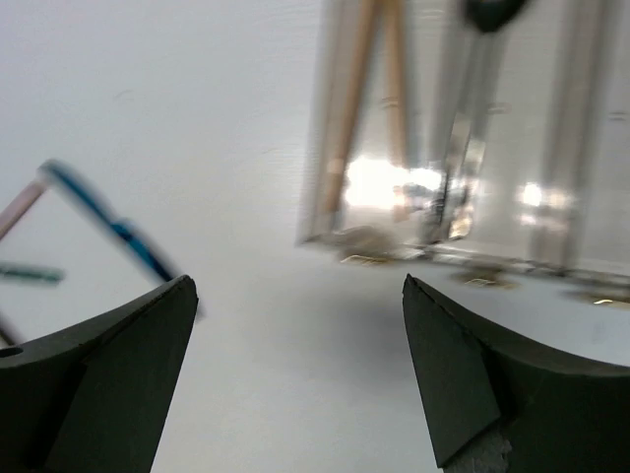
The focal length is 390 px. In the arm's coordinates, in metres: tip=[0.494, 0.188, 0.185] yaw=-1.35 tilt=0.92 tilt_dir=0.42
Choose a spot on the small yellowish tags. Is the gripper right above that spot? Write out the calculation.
Small yellowish tags: at (366, 258)
Going straight down, the gripper lands at: (359, 264)
Offset right in the picture ~ 0.006 m
Offset up in the picture ~ 0.005 m
Picture right, in the arm's axes = (cos(yaw), sin(yaw)) = (cos(-1.35), sin(-1.35)) = (0.219, -0.976)
Picture up, in the arm's axes = (-sin(yaw), cos(yaw)) = (0.976, 0.219)
Move = offset right * picture right + offset up * picture up = 0.006 * (0.219, -0.976) + 0.005 * (0.976, 0.219) = (0.006, -0.005) m
Target = tip + move = (0.494, 0.188) + (0.006, -0.005) = (0.500, 0.183) m
Distance to move = sqrt(0.006**2 + (-0.005)**2) = 0.008 m
Lined up (within 0.02 m)? 0.008 < 0.02, so yes
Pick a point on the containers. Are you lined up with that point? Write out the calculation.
Containers: at (551, 148)
Going straight down, the gripper lands at: (359, 264)
Offset right in the picture ~ 0.140 m
Offset up in the picture ~ 0.086 m
Picture right, in the arm's axes = (cos(yaw), sin(yaw)) = (cos(-1.35), sin(-1.35)) = (0.219, -0.976)
Picture up, in the arm's axes = (-sin(yaw), cos(yaw)) = (0.976, 0.219)
Move = offset right * picture right + offset up * picture up = 0.140 * (0.219, -0.976) + 0.086 * (0.976, 0.219) = (0.115, -0.118) m
Target = tip + move = (0.494, 0.188) + (0.115, -0.118) = (0.609, 0.070) m
Distance to move = sqrt(0.115**2 + (-0.118)**2) = 0.165 m
Lined up (within 0.02 m)? 0.165 >= 0.02, so no
